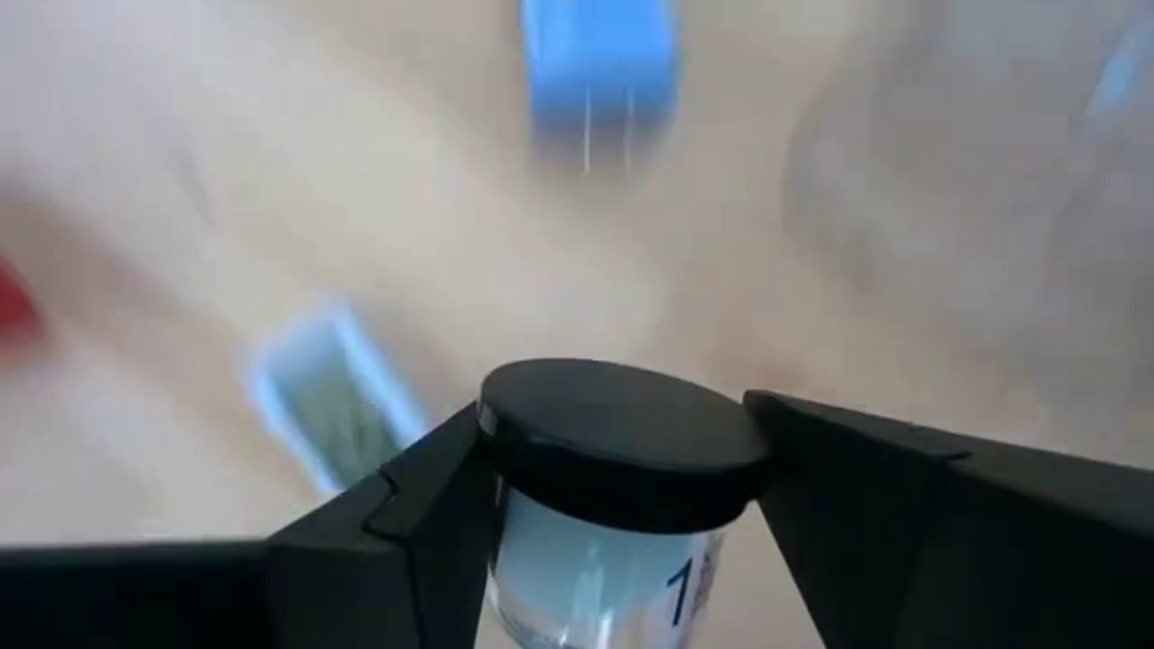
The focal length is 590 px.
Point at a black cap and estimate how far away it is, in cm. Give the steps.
Position in the image: (626, 447)
Opposite edges: (480, 418), (767, 476)
Apparent span = sqrt((767 - 480)**2 + (476 - 418)**2) = 293 px
True span ~ 4.1 cm
Depth = focal length * true span / apparent span = 590 * 4.1 / 293 = 8.3 cm
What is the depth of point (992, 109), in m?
0.219
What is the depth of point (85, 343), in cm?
18.3
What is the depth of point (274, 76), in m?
0.201
